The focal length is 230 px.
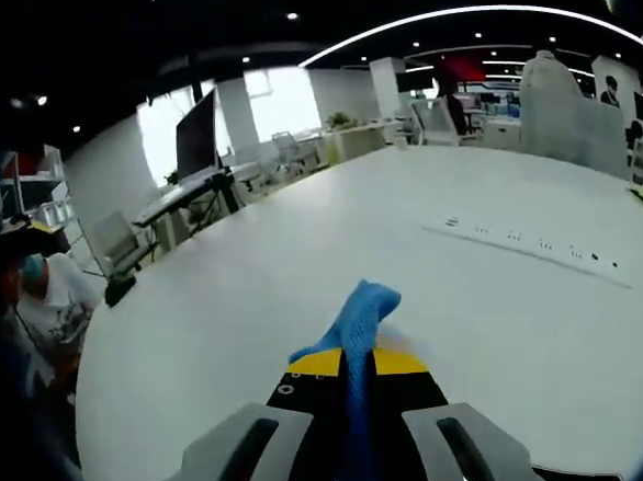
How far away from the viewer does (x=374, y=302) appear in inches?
4.82

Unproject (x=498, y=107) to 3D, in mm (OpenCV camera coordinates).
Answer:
(4610, -3683, 4080)

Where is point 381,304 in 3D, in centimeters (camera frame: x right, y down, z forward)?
(3.4, 3.6, 12.6)

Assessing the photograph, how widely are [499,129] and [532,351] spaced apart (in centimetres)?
245.6

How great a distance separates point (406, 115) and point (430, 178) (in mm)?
3887

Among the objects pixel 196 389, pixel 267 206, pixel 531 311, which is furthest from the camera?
pixel 267 206

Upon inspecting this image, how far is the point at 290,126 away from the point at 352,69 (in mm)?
2730

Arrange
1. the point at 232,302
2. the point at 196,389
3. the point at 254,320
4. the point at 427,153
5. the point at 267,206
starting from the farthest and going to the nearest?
1. the point at 427,153
2. the point at 267,206
3. the point at 232,302
4. the point at 254,320
5. the point at 196,389

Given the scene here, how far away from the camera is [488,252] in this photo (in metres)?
0.195

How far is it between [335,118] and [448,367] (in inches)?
168.06

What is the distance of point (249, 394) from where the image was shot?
136mm

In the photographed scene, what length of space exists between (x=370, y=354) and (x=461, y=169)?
0.515 metres

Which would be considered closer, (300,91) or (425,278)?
(425,278)

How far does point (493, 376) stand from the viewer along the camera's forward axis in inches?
3.76

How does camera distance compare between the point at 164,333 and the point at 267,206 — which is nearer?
the point at 164,333

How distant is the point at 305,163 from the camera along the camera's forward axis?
13.740ft

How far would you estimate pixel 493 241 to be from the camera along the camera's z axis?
20.6cm

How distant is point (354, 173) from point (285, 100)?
5014mm

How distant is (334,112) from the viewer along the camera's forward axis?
5.222m

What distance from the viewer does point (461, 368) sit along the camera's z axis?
0.111 meters

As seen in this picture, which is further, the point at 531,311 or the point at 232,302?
the point at 232,302

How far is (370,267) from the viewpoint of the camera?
232 mm

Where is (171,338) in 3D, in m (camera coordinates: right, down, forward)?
(-0.177, 0.109, 0.210)
